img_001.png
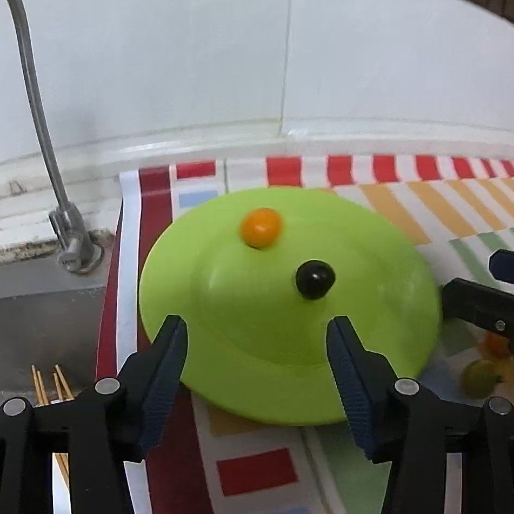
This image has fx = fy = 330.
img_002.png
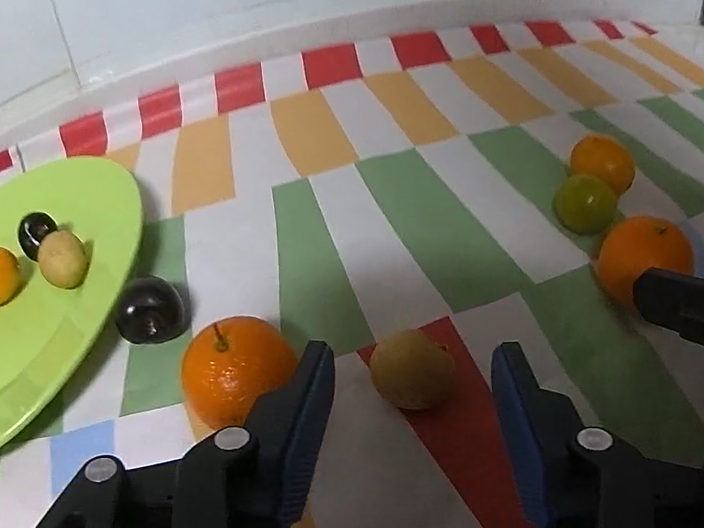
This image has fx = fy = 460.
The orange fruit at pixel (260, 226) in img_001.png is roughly 34 mm across.
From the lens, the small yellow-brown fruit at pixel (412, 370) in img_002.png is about 137 mm away.
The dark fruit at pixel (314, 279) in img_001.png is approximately 26 mm in width.
